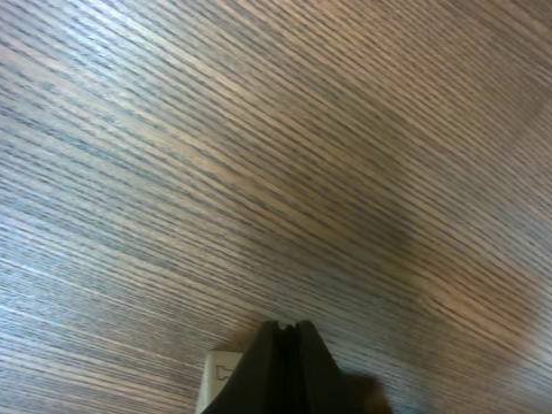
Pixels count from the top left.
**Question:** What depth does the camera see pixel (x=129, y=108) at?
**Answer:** Its depth is about 121 millimetres.

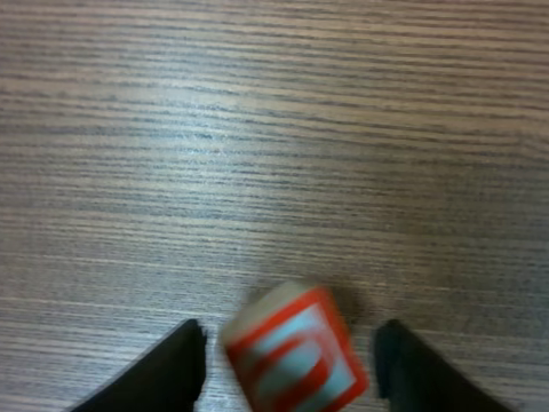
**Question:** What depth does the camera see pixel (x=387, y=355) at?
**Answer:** Its depth is about 89 millimetres.

